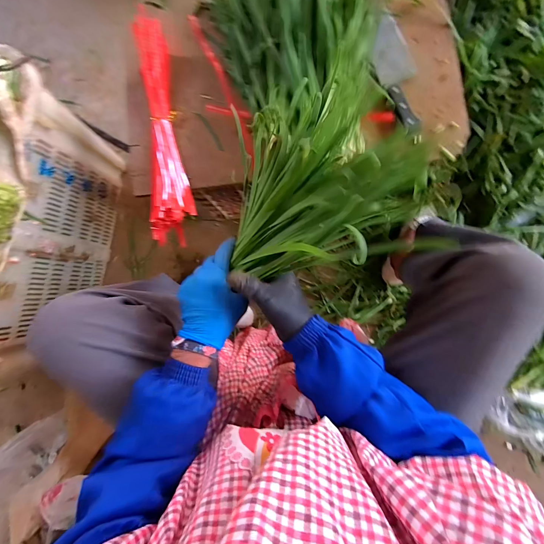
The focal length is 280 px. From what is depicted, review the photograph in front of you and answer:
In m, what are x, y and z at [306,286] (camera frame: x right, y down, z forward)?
(0.095, 0.040, 0.767)

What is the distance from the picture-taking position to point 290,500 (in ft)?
0.59

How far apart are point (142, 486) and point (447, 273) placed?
43.7cm

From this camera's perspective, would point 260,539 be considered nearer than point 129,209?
Yes

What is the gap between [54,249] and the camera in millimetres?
610

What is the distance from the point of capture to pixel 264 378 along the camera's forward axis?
1.514 ft

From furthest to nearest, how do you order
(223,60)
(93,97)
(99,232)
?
(93,97), (99,232), (223,60)

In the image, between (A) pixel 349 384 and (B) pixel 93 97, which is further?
(B) pixel 93 97

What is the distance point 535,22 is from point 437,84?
238 millimetres

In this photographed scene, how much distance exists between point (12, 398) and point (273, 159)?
1.03 meters

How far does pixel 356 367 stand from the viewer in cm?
30.4

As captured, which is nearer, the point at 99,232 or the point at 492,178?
the point at 492,178

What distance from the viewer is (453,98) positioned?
18.93 inches

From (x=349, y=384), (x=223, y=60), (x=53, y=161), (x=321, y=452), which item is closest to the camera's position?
(x=321, y=452)

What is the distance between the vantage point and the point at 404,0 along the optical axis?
19.15 inches

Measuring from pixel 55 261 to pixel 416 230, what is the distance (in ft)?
2.62

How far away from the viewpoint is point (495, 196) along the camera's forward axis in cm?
65.5

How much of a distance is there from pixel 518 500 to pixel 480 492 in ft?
0.10

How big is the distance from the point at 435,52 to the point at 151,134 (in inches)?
20.50

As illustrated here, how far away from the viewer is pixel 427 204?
72.3cm

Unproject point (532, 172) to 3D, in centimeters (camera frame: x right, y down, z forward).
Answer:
(58.4, -22.3, 62.3)

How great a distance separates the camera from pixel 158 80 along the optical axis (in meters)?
0.50

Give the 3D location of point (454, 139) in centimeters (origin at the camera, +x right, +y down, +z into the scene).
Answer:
(31.3, -22.8, 47.7)
